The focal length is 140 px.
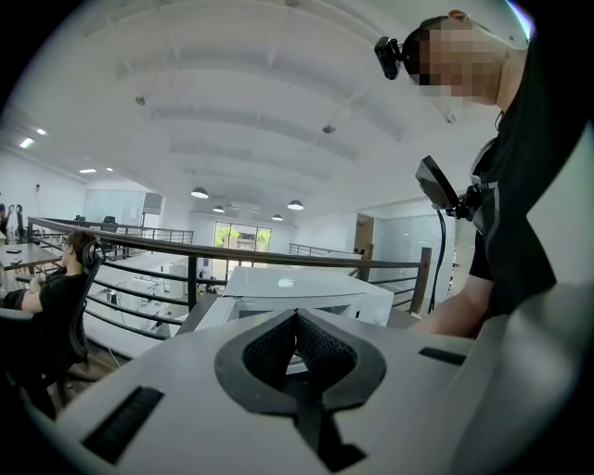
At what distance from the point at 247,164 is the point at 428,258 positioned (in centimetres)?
546.6

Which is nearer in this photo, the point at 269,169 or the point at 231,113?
the point at 231,113

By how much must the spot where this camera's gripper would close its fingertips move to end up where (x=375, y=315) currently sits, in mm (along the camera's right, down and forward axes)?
(211, 166, 227)

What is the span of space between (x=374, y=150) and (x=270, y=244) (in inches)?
215.43

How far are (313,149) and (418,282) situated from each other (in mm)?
3985

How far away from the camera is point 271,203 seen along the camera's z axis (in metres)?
6.454

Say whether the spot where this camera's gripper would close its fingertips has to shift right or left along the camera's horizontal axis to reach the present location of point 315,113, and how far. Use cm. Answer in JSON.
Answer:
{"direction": "right", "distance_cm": 36.0}

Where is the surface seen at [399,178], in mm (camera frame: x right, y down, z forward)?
(2186, -1278, 2498)

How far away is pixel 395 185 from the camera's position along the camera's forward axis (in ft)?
8.471

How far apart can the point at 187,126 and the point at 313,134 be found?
3.264 metres

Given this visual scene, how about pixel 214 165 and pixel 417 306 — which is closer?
pixel 417 306

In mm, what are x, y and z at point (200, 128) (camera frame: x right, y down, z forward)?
(-2503, -2850, 2664)

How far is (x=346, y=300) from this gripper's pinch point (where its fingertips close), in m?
0.280

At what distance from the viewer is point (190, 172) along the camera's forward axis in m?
4.186

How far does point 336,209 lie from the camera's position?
4.338m

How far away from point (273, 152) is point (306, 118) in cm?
160.3

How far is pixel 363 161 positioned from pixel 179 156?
584.2cm

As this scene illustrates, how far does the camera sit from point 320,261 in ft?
4.247

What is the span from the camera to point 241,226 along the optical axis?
244.55 inches

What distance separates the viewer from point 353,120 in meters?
2.343

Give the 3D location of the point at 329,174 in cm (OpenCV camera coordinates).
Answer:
(117.8, -230.3, 479.2)

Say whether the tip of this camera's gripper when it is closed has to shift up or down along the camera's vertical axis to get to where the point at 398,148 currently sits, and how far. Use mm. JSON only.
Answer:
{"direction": "up", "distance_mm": 2071}

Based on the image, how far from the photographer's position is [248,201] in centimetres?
608.8

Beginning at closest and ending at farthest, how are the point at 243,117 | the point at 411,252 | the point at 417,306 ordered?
1. the point at 417,306
2. the point at 243,117
3. the point at 411,252

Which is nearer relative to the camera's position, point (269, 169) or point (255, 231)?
point (269, 169)

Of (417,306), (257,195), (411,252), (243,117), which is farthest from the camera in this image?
(257,195)

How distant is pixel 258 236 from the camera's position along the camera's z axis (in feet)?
21.021
